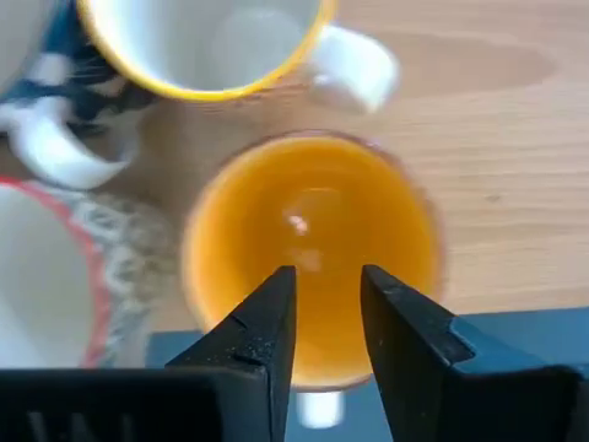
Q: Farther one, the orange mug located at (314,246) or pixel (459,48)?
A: pixel (459,48)
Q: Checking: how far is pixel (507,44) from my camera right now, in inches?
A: 8.9 inches
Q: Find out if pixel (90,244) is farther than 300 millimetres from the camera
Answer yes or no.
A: no
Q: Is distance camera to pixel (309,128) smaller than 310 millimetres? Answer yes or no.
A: yes
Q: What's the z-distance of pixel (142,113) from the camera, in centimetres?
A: 22.0 centimetres
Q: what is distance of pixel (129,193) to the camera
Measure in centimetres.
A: 24.4 centimetres
